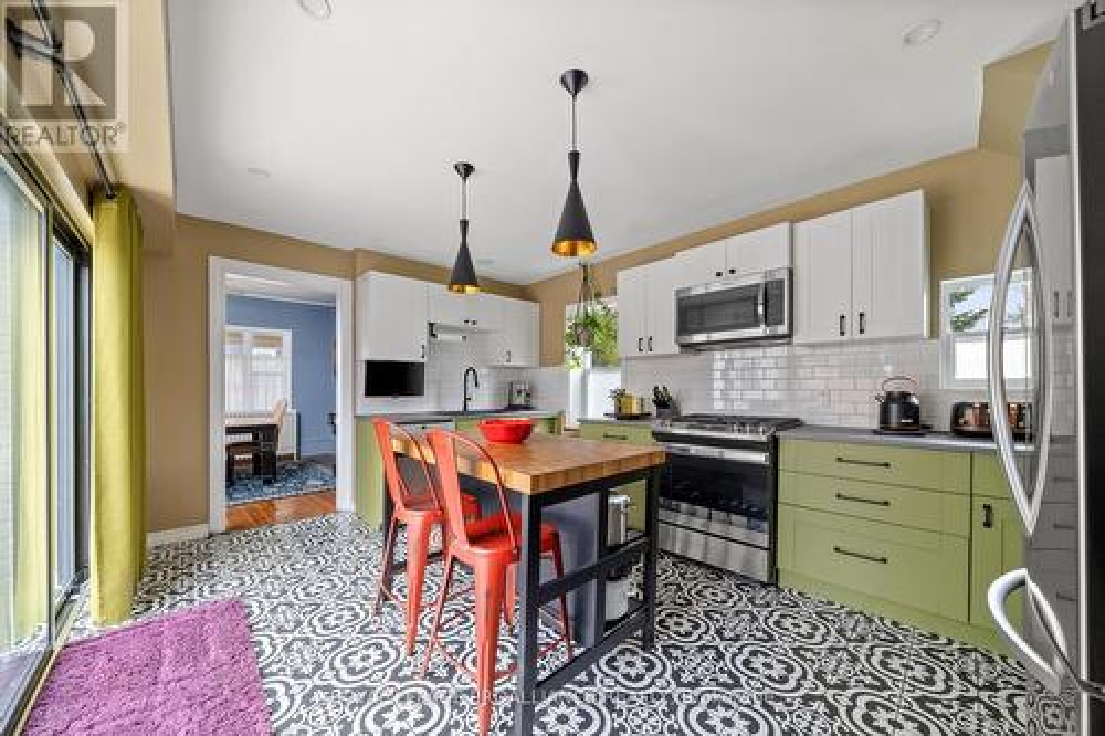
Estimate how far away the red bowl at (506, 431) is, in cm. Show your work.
Opposite edges: (479, 429), (533, 429)
Real size: about 25.7 cm
Size in pixels = 533 - 479 = 54 px
Focal length: about 450 px
Distance from the camera = focal length * real size / size in pixels = 450 * 25.7 / 54 = 214.2 cm
